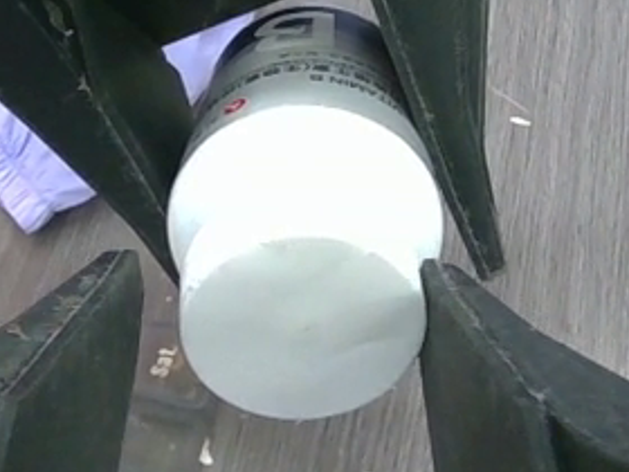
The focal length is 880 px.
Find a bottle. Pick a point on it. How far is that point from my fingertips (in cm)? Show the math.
Where the fingertips would meet: pixel (274, 275), depth ≈ 14.9 cm
Bottle: pixel (304, 205), depth ≈ 13.4 cm
Ahead = object depth - fingertip depth = 13.4 - 14.9 = -1.5 cm
Right of the fingertips ≈ 0.5 cm
Down from the fingertips ≈ -1.2 cm
Distance = √(ahead² + right² + down²) = √((-1.5)² + 0.5² + (-1.2)²) = 2.0 cm
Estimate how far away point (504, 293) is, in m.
0.328
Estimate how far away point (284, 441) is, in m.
0.318
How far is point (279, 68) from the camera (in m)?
0.165
